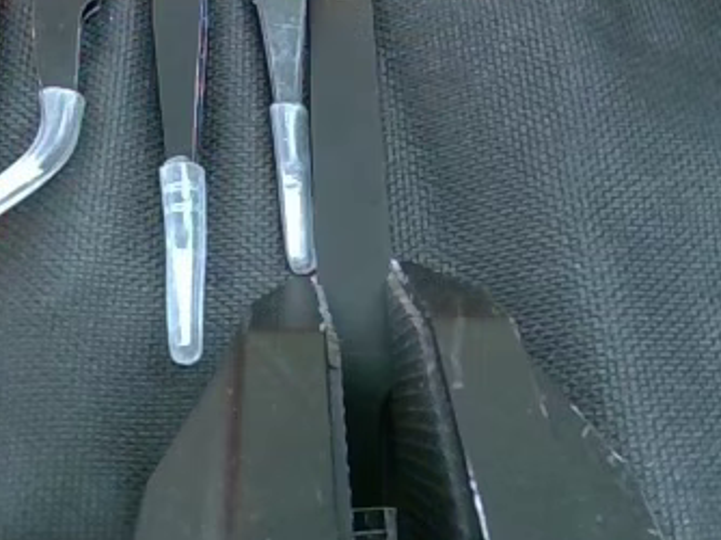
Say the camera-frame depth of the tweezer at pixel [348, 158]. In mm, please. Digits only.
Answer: 113
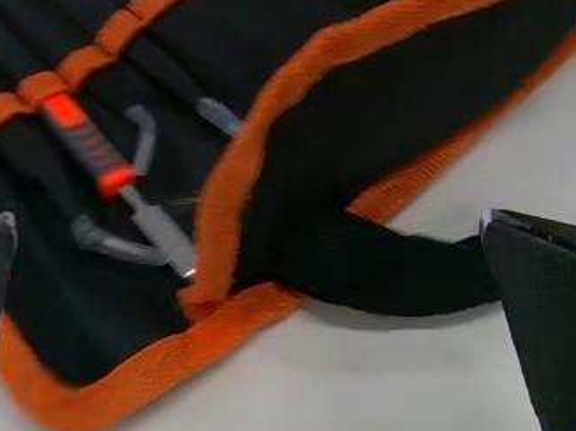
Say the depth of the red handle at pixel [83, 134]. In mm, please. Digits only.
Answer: 187
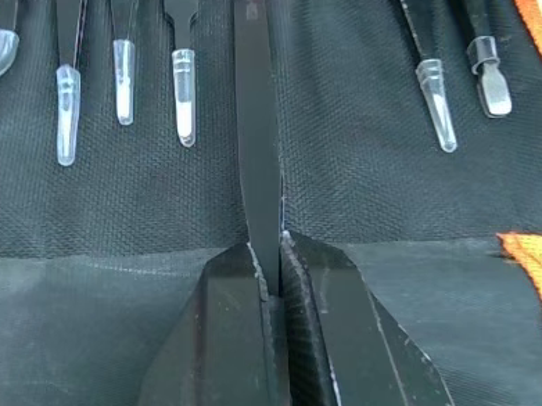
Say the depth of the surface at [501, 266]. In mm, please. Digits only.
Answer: 124
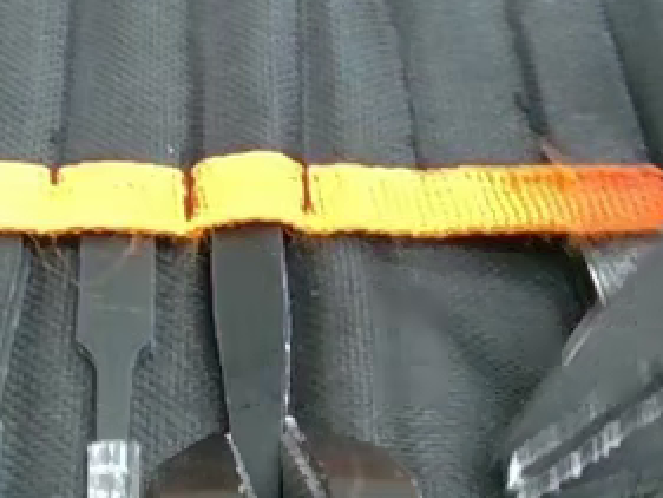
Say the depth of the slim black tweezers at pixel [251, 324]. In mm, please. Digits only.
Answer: 111
